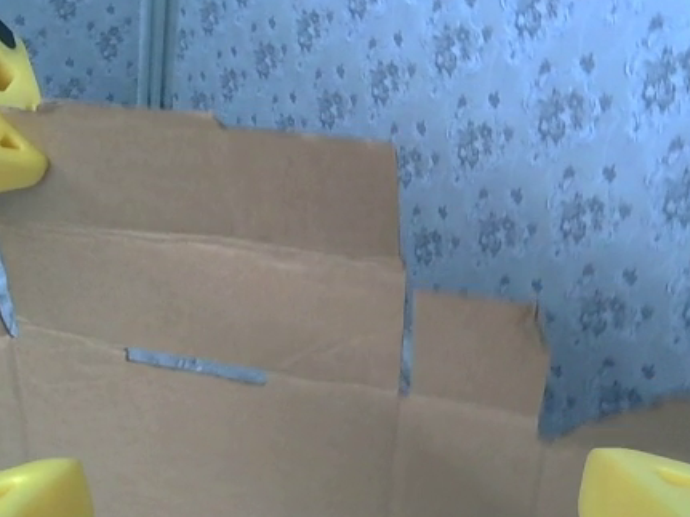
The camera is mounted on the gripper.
jaw alignment to the plain brown cardboard paper box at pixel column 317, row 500 - 0.5 cm to the left, 11.9 cm down
forward gap from the fingertips along the tool axis to the plain brown cardboard paper box - 10.6 cm
